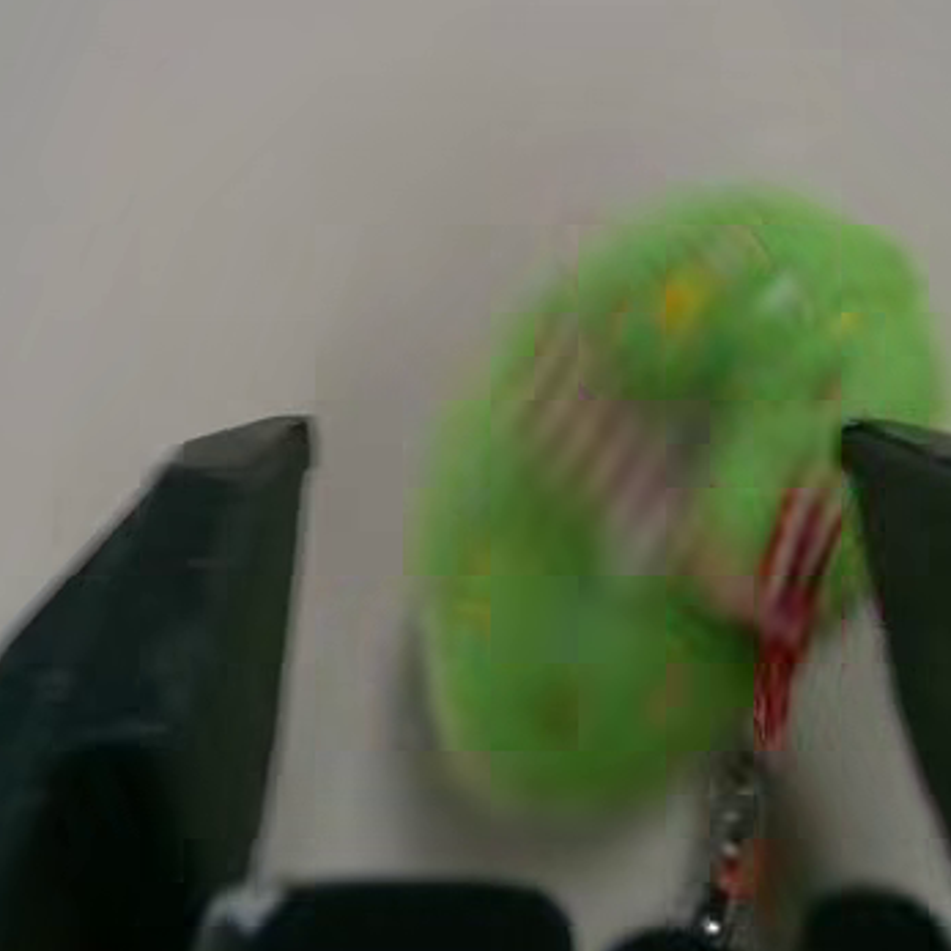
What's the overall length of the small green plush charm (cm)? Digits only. 7.8
